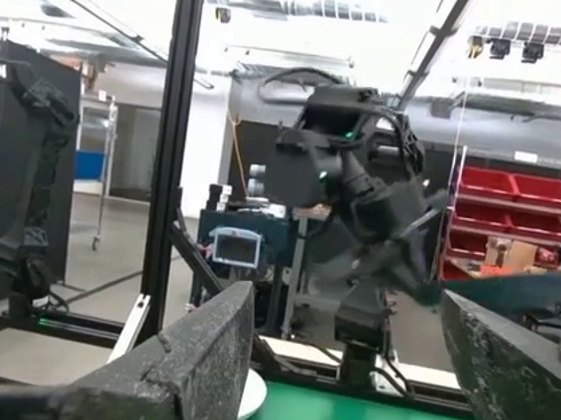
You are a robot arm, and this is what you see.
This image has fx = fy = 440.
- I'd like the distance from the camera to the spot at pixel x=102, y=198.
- 481.3 centimeters
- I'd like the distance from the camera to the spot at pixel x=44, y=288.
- 78.5 centimeters
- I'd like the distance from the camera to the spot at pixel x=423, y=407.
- 65.8 centimeters
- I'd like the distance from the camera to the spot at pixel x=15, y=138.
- 284.7 centimeters
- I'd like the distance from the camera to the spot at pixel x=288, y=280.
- 300.7 centimeters
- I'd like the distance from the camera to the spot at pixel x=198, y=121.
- 482.9 centimeters
